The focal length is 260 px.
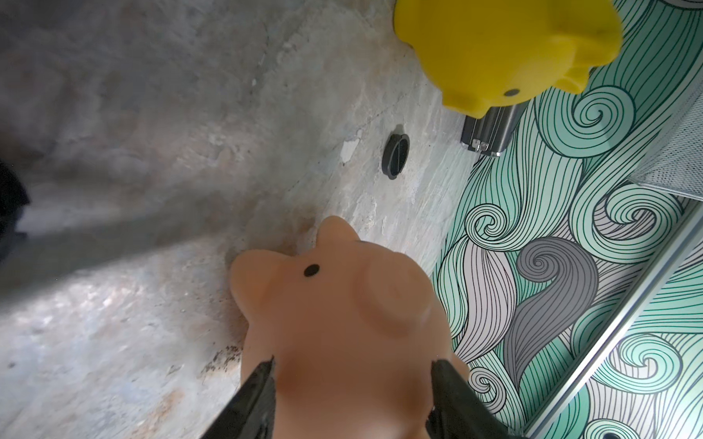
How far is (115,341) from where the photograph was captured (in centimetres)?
9.6

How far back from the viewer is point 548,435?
72.6 centimetres

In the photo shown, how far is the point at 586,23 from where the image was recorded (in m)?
0.114

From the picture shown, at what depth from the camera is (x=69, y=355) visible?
0.086 meters

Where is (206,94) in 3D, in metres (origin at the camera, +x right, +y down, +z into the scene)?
(-0.050, -0.040, 0.092)

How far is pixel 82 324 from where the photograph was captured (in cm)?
8.6

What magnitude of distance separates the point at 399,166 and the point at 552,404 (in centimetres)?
84.4

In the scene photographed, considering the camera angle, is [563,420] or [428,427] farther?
[563,420]

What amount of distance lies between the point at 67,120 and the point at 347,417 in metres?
0.115

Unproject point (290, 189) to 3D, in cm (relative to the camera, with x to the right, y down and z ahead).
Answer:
(-3.3, -1.5, 14.3)

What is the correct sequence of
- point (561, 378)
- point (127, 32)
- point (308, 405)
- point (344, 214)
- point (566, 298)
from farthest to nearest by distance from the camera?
1. point (561, 378)
2. point (566, 298)
3. point (344, 214)
4. point (308, 405)
5. point (127, 32)

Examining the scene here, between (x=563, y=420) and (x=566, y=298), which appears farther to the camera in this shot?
(x=563, y=420)

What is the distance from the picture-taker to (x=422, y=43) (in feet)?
0.522

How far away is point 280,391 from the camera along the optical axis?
94 millimetres

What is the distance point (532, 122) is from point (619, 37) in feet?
1.949

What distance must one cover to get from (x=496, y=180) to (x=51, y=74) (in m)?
0.755

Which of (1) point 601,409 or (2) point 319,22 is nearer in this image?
(2) point 319,22

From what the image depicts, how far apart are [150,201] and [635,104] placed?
790 mm

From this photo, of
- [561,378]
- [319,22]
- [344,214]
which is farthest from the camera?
[561,378]

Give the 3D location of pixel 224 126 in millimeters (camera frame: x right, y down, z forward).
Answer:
(-48, -33, 101)

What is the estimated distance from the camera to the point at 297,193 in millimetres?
149

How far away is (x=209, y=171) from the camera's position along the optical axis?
0.102 m

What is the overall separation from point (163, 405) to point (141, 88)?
0.131m
